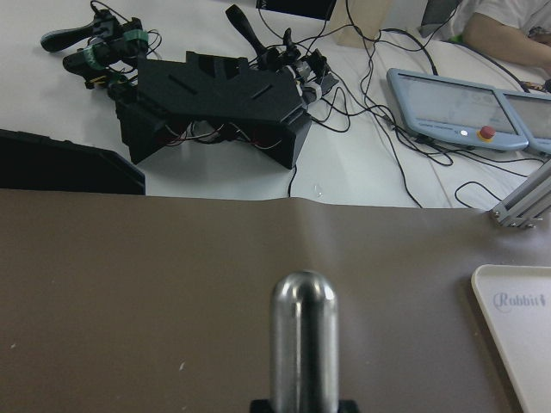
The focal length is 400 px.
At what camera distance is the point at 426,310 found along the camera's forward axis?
18.89 inches

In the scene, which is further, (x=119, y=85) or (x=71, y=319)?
(x=119, y=85)

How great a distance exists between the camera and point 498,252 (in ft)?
1.85

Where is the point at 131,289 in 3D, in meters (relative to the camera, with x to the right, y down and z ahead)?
(-0.147, 0.082, 0.408)

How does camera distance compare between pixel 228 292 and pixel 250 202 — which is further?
pixel 250 202

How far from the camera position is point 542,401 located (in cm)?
44.5

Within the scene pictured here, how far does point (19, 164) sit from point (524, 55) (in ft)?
4.17

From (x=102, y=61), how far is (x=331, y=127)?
1.408ft

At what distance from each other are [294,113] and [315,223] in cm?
19.1

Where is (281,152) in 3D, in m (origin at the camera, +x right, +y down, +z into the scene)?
(0.010, -0.094, 0.667)

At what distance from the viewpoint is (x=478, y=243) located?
1.847ft

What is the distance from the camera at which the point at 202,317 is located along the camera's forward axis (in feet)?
1.34

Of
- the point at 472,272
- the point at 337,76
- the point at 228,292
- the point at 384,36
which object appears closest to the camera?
the point at 228,292

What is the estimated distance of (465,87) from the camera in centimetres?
96.8

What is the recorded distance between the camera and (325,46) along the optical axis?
0.98 metres

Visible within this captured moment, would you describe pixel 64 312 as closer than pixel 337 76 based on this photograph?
Yes

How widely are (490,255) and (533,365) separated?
14.9 centimetres

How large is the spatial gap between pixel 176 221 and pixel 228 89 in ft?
0.77

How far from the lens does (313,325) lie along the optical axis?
0.383 feet

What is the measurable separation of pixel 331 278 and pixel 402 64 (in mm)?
748

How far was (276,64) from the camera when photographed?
2.619 ft

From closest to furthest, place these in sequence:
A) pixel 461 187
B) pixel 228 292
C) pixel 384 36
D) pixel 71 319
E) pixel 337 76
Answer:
1. pixel 71 319
2. pixel 228 292
3. pixel 461 187
4. pixel 337 76
5. pixel 384 36

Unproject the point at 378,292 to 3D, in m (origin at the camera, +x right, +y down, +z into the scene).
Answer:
(0.122, 0.099, 0.478)
